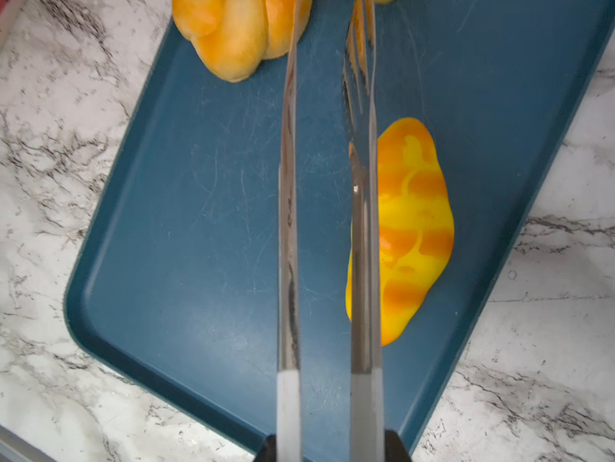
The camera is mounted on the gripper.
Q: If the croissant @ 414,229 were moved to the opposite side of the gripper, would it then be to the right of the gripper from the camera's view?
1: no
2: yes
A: 1
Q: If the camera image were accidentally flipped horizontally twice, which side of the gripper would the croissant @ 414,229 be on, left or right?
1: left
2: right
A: 2
